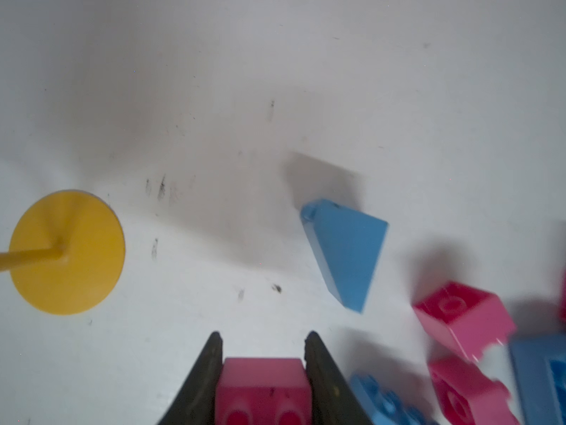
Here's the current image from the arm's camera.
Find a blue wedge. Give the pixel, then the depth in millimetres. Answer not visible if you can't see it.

(x=347, y=250), 133mm

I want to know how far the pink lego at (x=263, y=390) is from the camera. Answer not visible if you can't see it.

76mm.

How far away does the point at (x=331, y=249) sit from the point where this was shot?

133mm.

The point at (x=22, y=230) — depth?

141mm.

